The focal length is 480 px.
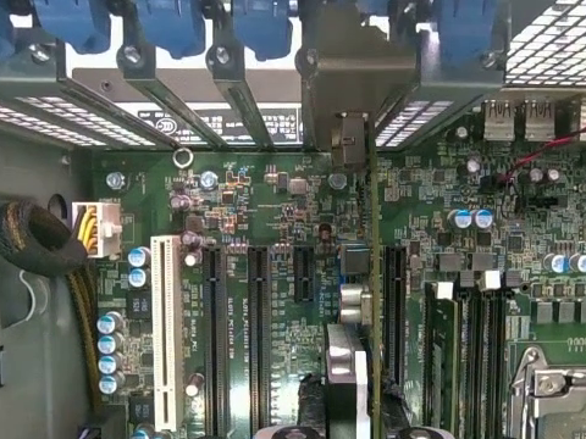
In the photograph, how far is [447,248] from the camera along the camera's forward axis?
0.22 meters

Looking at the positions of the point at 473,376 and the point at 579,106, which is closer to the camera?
the point at 579,106

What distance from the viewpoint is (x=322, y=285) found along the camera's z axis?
0.22 m

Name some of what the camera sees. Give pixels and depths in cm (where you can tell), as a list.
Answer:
- green motherboard (265, 209): 22.1 cm
- gpu (348, 390)
- processor socket (582, 421): 21.3 cm

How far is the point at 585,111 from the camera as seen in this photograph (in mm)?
189

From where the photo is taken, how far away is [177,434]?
221 mm

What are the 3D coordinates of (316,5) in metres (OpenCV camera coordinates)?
(0.005, -0.048, 0.109)

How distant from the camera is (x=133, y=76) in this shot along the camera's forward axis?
0.11 meters

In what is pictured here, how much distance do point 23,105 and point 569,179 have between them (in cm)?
21.7

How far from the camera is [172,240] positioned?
0.689ft

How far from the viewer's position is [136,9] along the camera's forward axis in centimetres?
11.0

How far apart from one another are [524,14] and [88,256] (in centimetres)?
17.3

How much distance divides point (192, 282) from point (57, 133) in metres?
0.08

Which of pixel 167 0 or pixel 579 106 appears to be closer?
pixel 167 0

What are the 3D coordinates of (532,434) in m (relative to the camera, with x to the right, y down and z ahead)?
(0.114, 0.102, 0.214)

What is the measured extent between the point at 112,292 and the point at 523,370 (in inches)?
7.64

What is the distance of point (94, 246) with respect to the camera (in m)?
0.20
